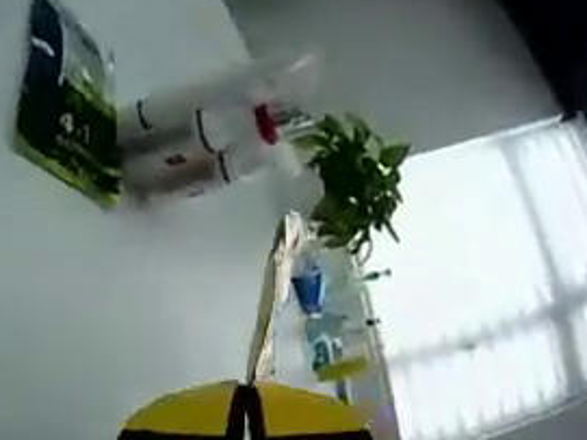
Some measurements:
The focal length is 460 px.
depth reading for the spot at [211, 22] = 0.9 meters
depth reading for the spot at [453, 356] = 2.4 meters
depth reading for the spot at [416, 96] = 2.7 meters
